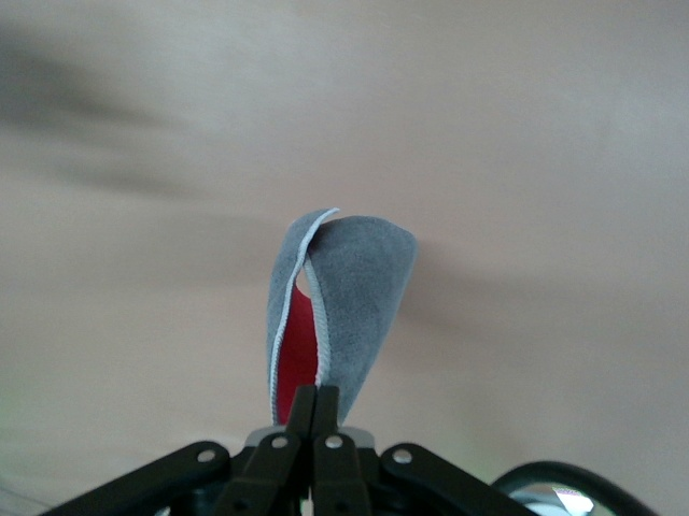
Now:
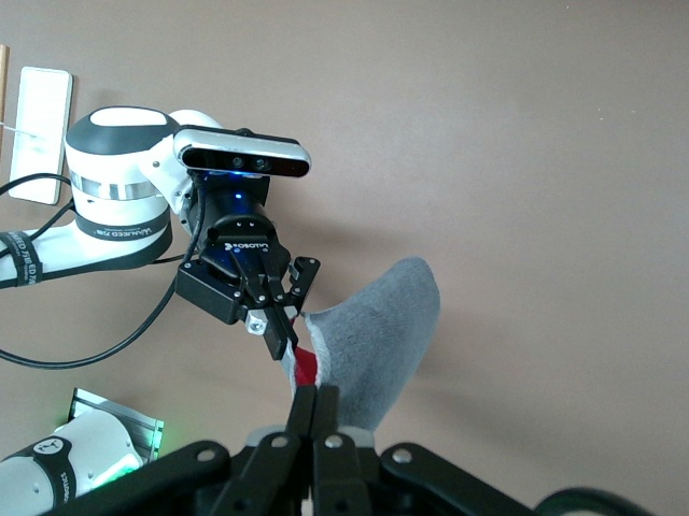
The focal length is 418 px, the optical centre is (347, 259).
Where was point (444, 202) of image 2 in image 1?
[221, 133]
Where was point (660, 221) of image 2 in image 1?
[446, 142]
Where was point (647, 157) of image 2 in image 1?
[431, 70]
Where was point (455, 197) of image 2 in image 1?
[234, 126]
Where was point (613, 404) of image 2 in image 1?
[412, 327]
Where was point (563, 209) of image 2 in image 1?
[351, 133]
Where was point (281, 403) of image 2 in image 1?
[81, 375]
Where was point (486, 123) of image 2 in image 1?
[256, 30]
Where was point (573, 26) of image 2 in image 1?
out of view
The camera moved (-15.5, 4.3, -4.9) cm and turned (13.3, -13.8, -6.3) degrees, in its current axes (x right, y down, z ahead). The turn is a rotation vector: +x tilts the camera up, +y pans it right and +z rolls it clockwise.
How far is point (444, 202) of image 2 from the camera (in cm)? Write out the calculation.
In image 1: (221, 133)
Lens distortion: small
Without the rotation = (221, 133) rotated by (-13.3, 13.8, 6.3) degrees = (337, 230)
Parallax in x = 337 - 444 = -107 px
Pixels from centre = 337 - 347 = -10 px
Depth = (focal length · move right - pixels from centre · move ahead) / parallax = (418 · (-15.5) - (-10) · (-4.9)) / (-107) = (-6479 - 49) / (-107) = -6528 / (-107) = 61.0 cm
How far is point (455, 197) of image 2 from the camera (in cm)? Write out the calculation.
In image 1: (234, 126)
Lens distortion: small
Without the rotation = (234, 126) rotated by (-13.3, 13.8, 6.3) degrees = (349, 225)
Parallax in x = 349 - 455 = -106 px
Pixels from centre = 349 - 347 = 2 px
Depth = (focal length · move right - pixels from centre · move ahead) / parallax = (418 · (-15.5) - 2 · (-4.9)) / (-106) = (-6479 - (-9.8)) / (-106) = -6469.2 / (-106) = 61.0 cm
